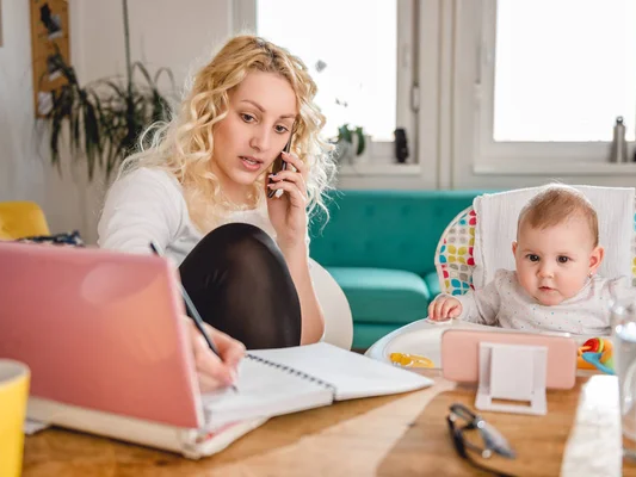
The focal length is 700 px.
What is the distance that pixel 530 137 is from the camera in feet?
12.3

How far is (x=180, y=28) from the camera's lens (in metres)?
3.80

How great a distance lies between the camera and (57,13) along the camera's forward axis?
368 centimetres

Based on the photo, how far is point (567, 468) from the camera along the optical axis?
0.67 meters

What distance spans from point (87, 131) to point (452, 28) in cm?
190

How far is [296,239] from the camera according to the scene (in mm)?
1560

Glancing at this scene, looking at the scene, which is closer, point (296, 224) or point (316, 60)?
point (296, 224)

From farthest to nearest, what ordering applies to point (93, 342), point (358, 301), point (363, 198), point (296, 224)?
point (363, 198) → point (358, 301) → point (296, 224) → point (93, 342)

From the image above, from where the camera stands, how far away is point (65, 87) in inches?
131

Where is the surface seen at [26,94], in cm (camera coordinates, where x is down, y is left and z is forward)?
(-69, 139, 339)

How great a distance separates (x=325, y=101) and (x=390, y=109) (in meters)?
0.36

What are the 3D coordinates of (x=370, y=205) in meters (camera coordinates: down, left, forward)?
(-0.16, -0.25, 3.40)

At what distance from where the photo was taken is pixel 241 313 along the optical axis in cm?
116

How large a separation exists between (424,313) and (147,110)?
167 cm

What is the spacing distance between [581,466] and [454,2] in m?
3.31

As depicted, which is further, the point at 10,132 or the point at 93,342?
the point at 10,132

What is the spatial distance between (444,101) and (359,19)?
2.13ft

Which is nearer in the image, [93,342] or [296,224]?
[93,342]

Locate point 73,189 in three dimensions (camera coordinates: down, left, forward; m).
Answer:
(-0.27, 1.35, 3.89)

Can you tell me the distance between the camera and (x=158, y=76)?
3.80 metres

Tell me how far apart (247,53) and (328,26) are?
7.99 ft

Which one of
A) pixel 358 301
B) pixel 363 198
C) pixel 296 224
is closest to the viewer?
pixel 296 224

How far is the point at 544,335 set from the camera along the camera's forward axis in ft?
2.77
